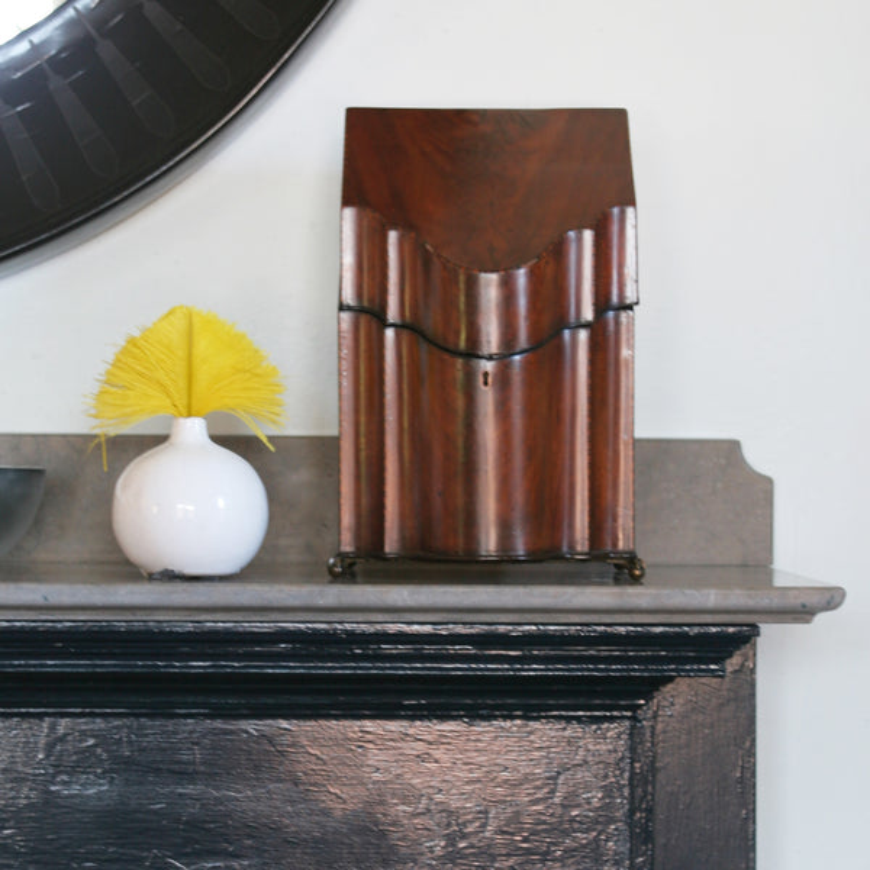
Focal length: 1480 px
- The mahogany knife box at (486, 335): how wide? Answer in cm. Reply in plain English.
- Somewhere near 23.3 centimeters.
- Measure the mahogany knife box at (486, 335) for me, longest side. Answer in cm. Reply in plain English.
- 36.0 centimeters end to end.
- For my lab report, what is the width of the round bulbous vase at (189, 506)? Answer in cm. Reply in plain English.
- Around 12.1 centimeters across.
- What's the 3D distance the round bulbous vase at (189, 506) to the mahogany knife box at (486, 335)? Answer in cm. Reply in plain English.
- Looks like 27.6 centimeters.
